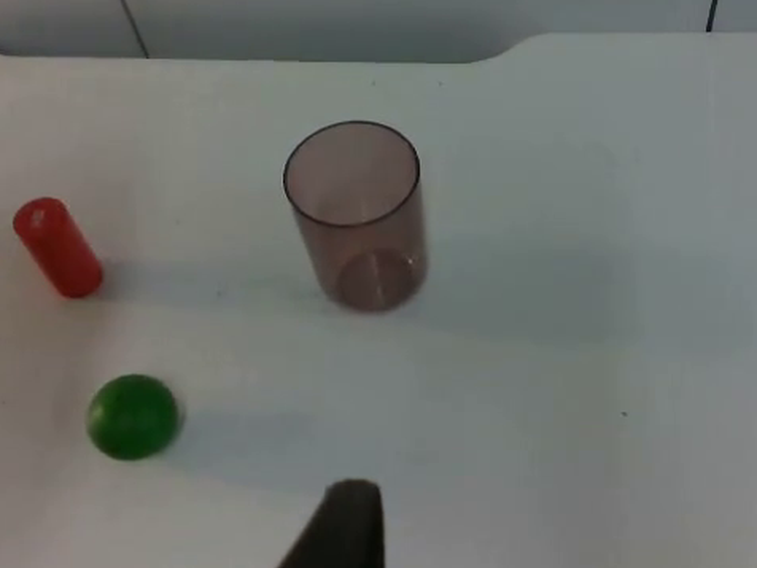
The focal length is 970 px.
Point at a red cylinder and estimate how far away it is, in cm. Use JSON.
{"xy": [46, 228], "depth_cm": 53.3}
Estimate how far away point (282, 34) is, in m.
0.708
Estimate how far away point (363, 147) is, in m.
0.517
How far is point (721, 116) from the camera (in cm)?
62.3
